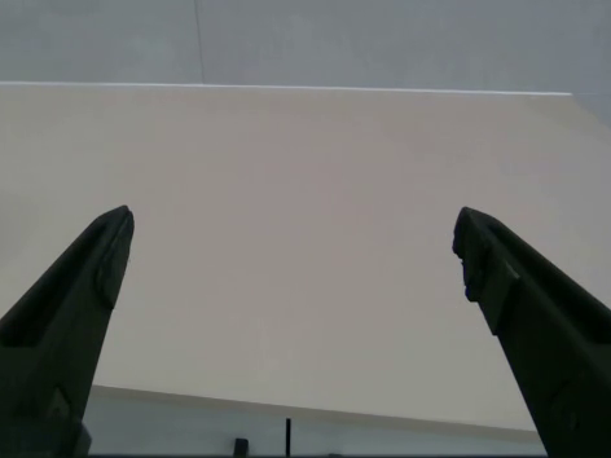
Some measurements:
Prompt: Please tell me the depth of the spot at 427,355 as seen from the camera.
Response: 313 mm or so.

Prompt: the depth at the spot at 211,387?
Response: Somewhere near 282 mm.

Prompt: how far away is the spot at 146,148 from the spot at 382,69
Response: roughly 420 mm

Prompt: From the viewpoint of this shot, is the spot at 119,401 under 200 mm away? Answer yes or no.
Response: No

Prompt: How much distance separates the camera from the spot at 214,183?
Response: That's 464 mm.

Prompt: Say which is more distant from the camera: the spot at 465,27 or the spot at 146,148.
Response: The spot at 465,27 is the more distant one.

